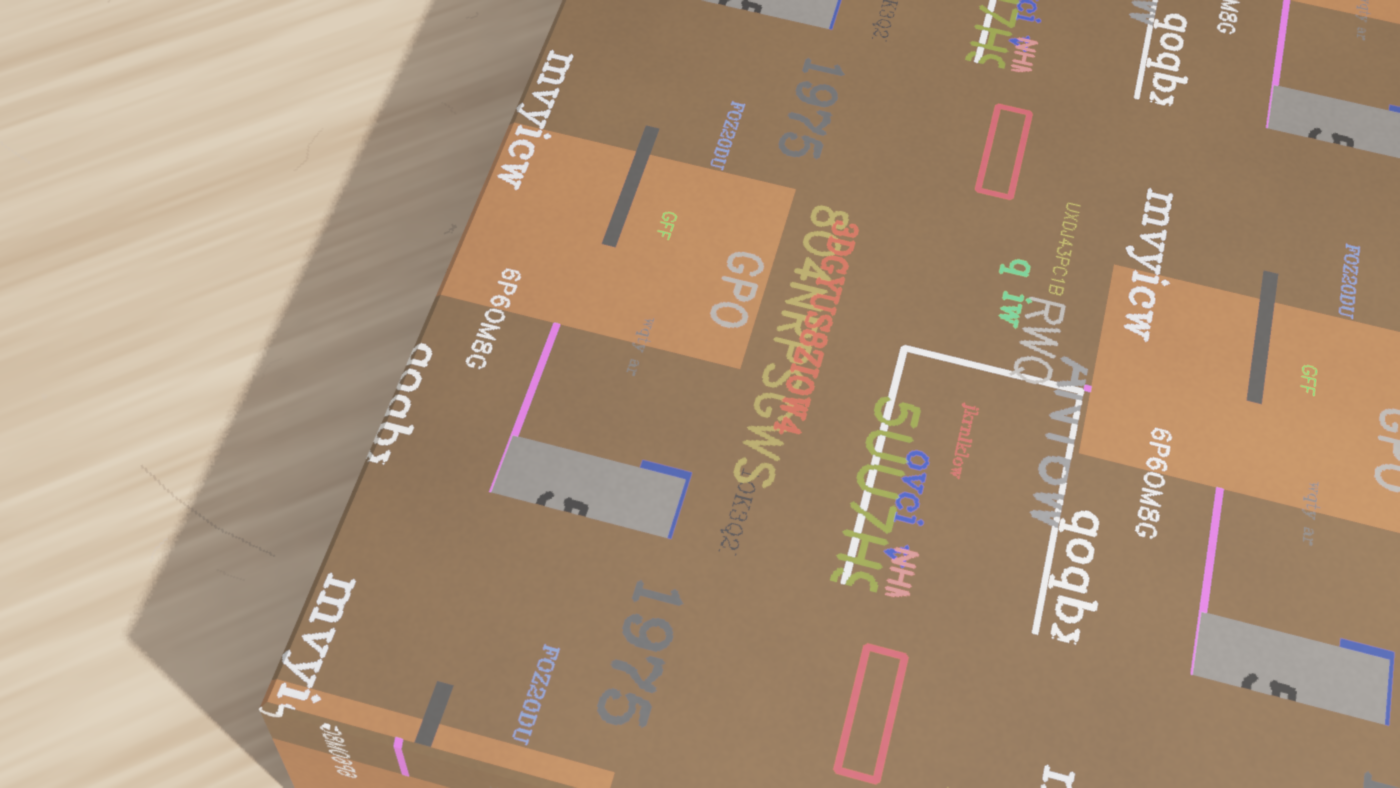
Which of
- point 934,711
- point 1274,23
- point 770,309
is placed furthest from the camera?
point 1274,23

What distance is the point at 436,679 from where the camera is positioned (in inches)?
7.94

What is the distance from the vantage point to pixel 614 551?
0.692 ft

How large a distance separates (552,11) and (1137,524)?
139 millimetres

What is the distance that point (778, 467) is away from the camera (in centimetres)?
21.8

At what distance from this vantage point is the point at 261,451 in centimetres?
25.5

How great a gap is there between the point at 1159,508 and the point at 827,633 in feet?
0.143

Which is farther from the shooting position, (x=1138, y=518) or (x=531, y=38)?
(x=531, y=38)

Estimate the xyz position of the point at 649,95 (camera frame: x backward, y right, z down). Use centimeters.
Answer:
(-24.7, -0.7, -4.1)

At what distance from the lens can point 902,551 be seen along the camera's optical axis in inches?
8.35

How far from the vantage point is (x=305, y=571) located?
245 mm

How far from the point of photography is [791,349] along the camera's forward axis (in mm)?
226

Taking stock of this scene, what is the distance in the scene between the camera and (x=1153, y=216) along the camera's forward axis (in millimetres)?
239

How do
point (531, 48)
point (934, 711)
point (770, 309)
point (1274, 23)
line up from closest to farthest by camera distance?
point (934, 711), point (770, 309), point (1274, 23), point (531, 48)

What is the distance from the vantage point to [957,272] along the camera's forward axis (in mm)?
234

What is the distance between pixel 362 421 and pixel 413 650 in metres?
0.062

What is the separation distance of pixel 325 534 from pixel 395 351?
0.031 meters

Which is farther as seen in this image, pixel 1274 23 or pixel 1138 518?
pixel 1274 23

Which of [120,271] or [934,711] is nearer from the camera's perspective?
[934,711]

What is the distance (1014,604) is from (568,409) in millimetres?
58

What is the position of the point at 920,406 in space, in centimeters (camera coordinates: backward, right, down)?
(-22.3, 2.7, 0.2)

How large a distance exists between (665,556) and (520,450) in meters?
0.022

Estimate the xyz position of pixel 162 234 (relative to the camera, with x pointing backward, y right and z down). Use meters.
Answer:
(-0.274, -0.081, -0.024)
